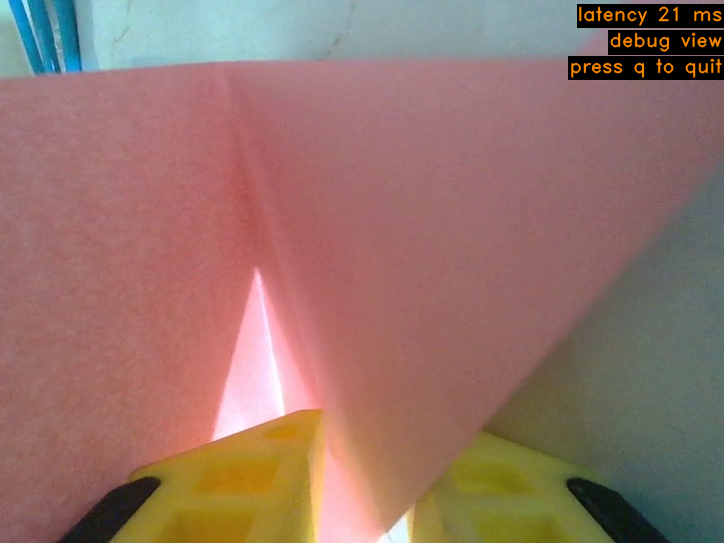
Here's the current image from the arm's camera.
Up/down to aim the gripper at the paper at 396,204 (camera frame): up
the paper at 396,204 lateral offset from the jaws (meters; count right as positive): 0.005
